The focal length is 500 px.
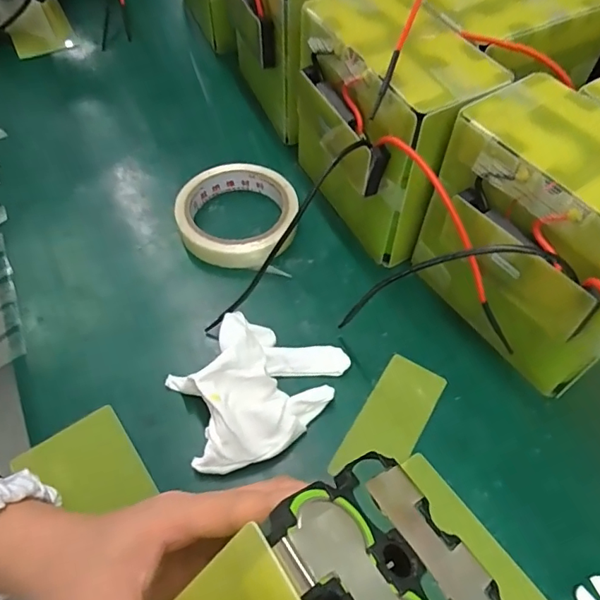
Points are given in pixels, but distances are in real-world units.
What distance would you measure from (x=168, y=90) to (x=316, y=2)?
0.826ft

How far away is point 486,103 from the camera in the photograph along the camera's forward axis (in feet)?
0.967

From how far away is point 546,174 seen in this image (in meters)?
0.259

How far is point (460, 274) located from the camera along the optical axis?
1.210 feet

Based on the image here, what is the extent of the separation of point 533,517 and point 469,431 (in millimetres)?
59

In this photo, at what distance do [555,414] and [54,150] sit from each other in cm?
51.2

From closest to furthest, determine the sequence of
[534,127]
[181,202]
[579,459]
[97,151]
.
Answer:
[534,127] → [579,459] → [181,202] → [97,151]

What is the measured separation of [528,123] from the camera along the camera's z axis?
0.284m

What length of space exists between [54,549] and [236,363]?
5.32 inches

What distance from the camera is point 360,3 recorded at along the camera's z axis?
1.160 ft

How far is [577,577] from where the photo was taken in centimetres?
28.1

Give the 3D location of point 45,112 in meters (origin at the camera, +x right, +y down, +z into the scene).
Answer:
(-0.266, -0.196, 0.528)

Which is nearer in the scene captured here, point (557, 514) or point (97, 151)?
point (557, 514)

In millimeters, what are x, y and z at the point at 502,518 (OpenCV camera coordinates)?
(120, 130, 299)

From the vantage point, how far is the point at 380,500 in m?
0.184

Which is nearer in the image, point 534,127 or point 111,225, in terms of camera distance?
point 534,127

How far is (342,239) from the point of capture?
430mm

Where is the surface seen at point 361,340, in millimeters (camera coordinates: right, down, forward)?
(45, 30, 370)

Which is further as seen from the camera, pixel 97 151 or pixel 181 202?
pixel 97 151

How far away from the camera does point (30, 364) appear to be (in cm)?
35.1

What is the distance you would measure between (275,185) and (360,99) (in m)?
0.125

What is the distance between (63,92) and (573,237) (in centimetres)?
52.7

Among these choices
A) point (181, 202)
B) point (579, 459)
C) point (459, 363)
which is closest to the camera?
point (579, 459)
